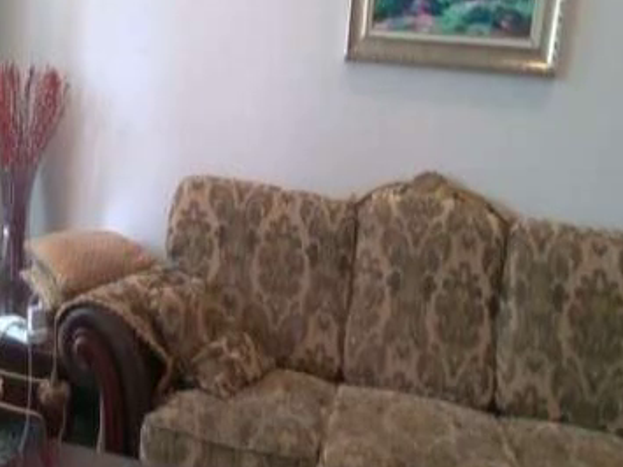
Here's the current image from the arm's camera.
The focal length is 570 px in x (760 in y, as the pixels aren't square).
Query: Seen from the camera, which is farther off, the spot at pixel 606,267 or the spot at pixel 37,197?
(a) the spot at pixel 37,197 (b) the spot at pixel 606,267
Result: a
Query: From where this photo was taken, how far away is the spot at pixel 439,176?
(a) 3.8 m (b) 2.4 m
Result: b
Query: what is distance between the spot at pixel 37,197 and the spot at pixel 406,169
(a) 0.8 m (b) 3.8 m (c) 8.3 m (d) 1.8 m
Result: d
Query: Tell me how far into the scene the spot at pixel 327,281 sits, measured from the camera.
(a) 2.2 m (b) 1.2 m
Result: a
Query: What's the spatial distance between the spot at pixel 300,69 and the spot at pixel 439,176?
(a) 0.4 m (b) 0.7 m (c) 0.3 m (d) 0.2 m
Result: b
